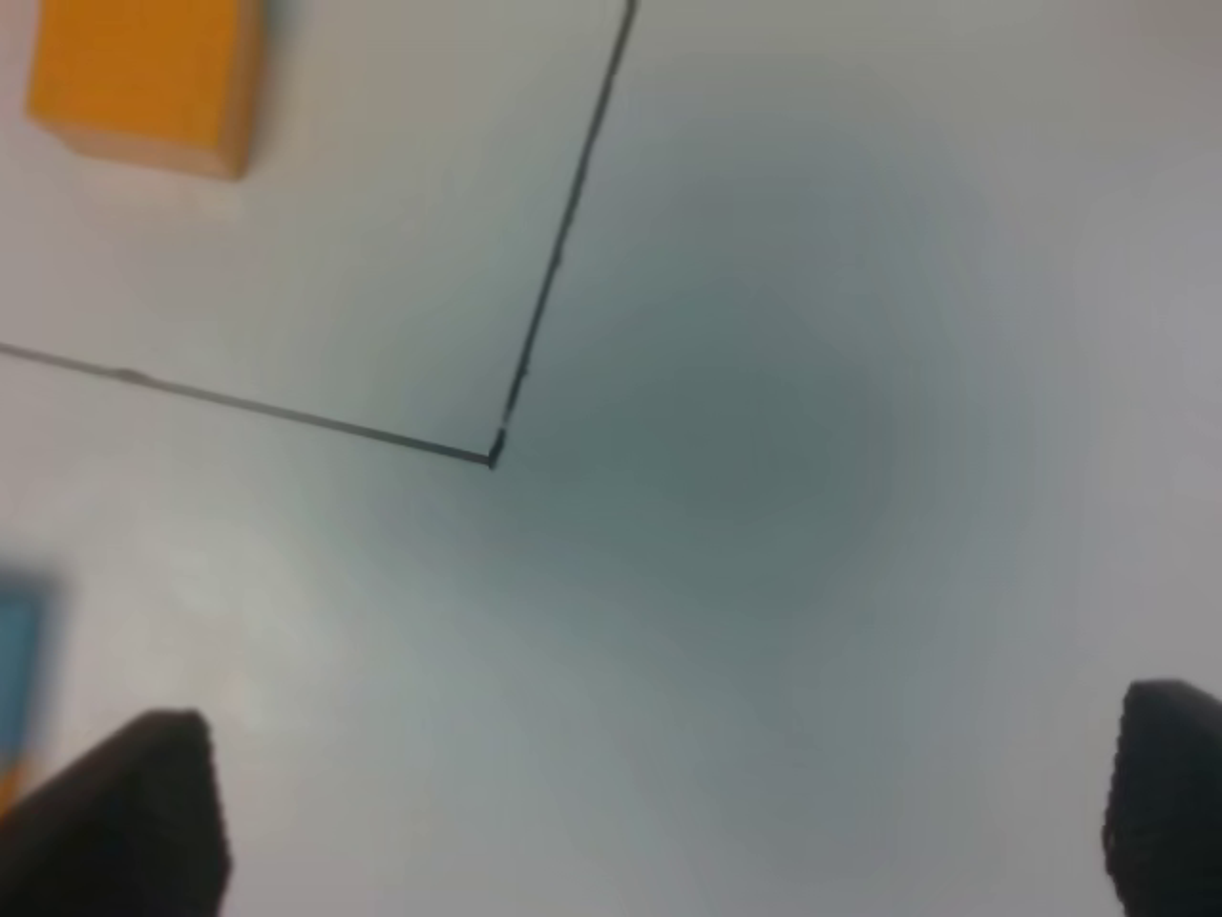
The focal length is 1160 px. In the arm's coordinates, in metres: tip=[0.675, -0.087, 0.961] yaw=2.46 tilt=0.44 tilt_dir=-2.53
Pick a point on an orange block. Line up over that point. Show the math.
Orange block: at (138, 81)
Spot straight below the gripper: (507, 584)
Error right in the image ≈ -0.085 m
Error up in the image ≈ 0.117 m
Image right, in the arm's axes = (cos(yaw), sin(yaw)) = (cos(2.46), sin(2.46)) = (-0.777, 0.630)
Image up, in the arm's axes = (-sin(yaw), cos(yaw)) = (-0.630, -0.777)
Move = error right · image right + error up · image up = -0.085 · (-0.777, 0.630) + 0.117 · (-0.630, -0.777) = (-0.008, -0.144) m
New position = tip + move = (0.675, -0.087) + (-0.008, -0.144) = (0.667, -0.231) m
Length of the move = √((-0.008)² + (-0.144)²) = 0.144 m
Lined up to begin with (within 0.02 m)? 0.144 ≥ 0.02, so no
